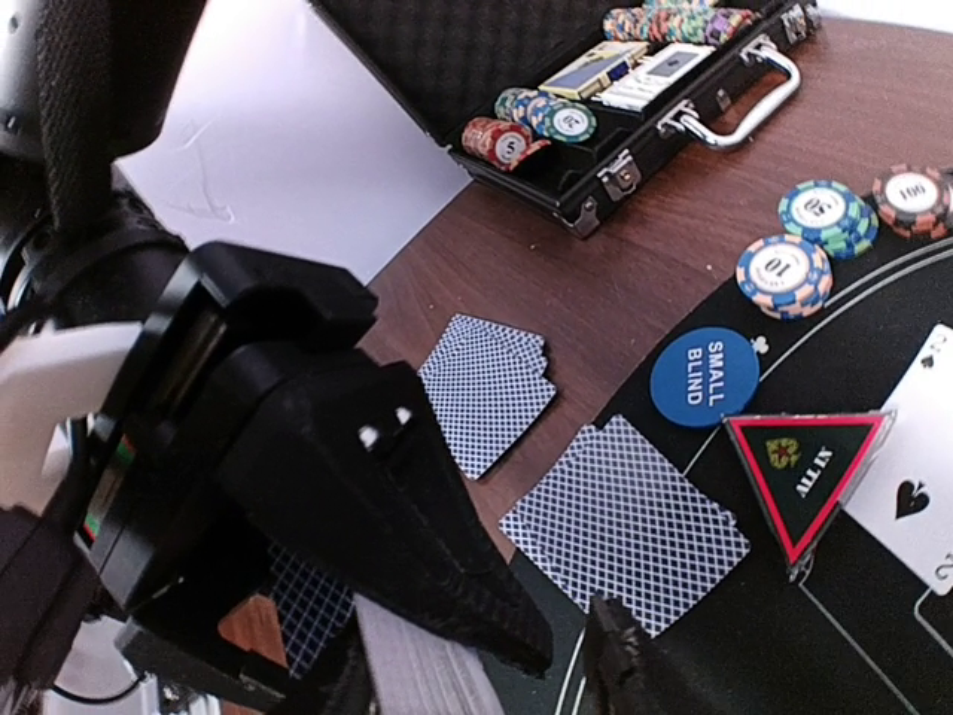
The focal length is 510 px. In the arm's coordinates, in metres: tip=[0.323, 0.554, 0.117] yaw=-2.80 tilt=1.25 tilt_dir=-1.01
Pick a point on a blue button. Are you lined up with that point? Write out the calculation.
Blue button: at (706, 376)
Where the gripper would land if lowered straight down: (492, 623)
Gap right in the image ≈ 0.051 m
Gap up in the image ≈ 0.106 m
Image right, in the arm's axes = (cos(yaw), sin(yaw)) = (cos(-2.80), sin(-2.80)) = (-0.942, -0.335)
Image up, in the arm's axes = (-sin(yaw), cos(yaw)) = (0.335, -0.942)
Move = gap right * image right + gap up * image up = 0.051 * (-0.942, -0.335) + 0.106 * (0.335, -0.942) = (-0.013, -0.117) m
Goal = tip + move = (0.323, 0.554) + (-0.013, -0.117) = (0.310, 0.437) m
Distance to move = sqrt((-0.013)^2 + (-0.117)^2) = 0.118 m
Lined up (within 0.02 m)? 0.118 >= 0.02, so no
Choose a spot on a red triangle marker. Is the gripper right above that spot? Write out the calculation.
Red triangle marker: at (806, 462)
Where the gripper would land if lowered straight down: (492, 623)
Gap right in the image ≈ 0.075 m
Gap up in the image ≈ 0.051 m
Image right, in the arm's axes = (cos(yaw), sin(yaw)) = (cos(-2.80), sin(-2.80)) = (-0.942, -0.335)
Image up, in the arm's axes = (-sin(yaw), cos(yaw)) = (0.335, -0.942)
Move = gap right * image right + gap up * image up = 0.075 * (-0.942, -0.335) + 0.051 * (0.335, -0.942) = (-0.054, -0.073) m
Goal = tip + move = (0.323, 0.554) + (-0.054, -0.073) = (0.269, 0.481) m
Distance to move = sqrt((-0.054)^2 + (-0.073)^2) = 0.091 m
Lined up (within 0.02 m)? 0.091 >= 0.02, so no
